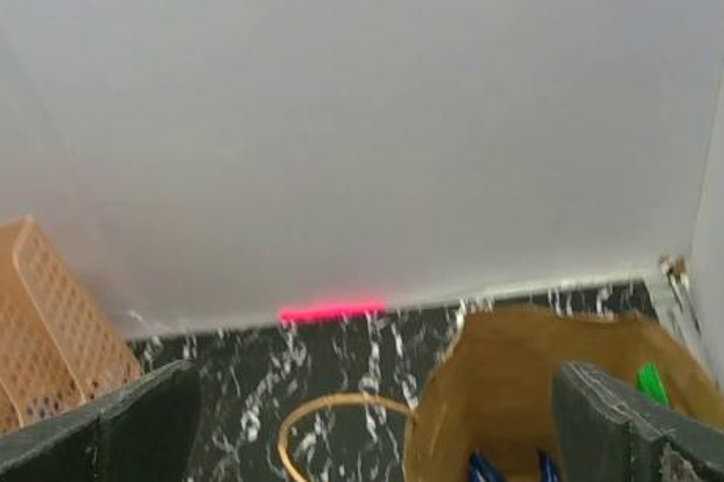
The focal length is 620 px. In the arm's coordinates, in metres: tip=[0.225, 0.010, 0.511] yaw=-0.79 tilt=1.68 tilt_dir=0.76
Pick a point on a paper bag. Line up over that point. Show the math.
Paper bag: pixel (511, 376)
Where the gripper would land: below the image
Error right in the image: about 0.042 m
Error up in the image: about 0.213 m
Image right, in the arm's axes = (cos(yaw), sin(yaw)) = (cos(-0.79), sin(-0.79)) = (0.704, -0.710)
Image up, in the arm's axes = (-sin(yaw), cos(yaw)) = (0.710, 0.704)
Move = error right * image right + error up * image up = 0.042 * (0.704, -0.710) + 0.213 * (0.710, 0.704) = (0.181, 0.120) m
Target = tip + move = (0.225, 0.010) + (0.181, 0.120) = (0.406, 0.130) m
Distance to move = sqrt(0.181^2 + 0.120^2) = 0.217 m
Lined up before the move (within 0.02 m)? 0.217 >= 0.02, so no
